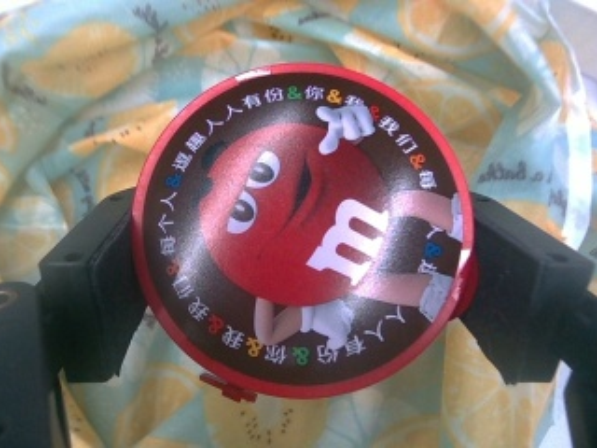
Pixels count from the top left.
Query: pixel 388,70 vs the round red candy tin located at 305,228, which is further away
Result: pixel 388,70
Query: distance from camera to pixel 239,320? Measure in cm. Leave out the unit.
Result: 8.3
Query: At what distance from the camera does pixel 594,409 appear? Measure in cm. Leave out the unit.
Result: 6.7
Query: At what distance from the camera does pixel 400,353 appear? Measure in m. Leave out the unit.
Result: 0.082
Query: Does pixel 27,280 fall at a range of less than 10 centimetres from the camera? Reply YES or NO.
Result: NO.
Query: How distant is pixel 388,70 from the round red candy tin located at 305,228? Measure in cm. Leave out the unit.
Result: 10.2
